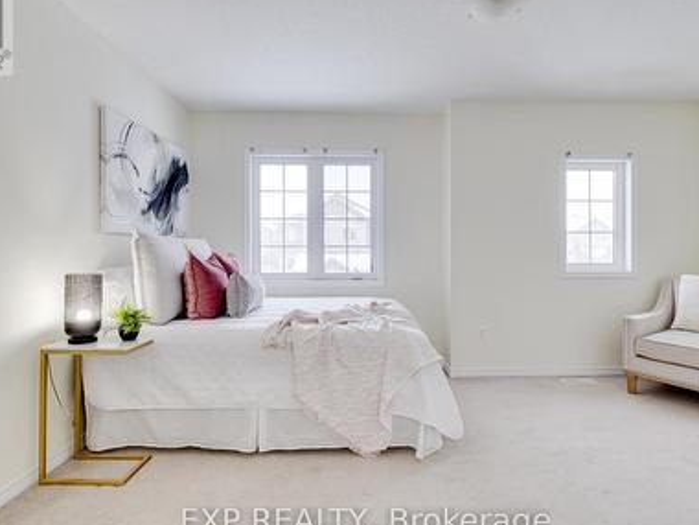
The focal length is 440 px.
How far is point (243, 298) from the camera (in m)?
2.861
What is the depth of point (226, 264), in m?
3.195
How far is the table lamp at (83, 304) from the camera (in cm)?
214.3
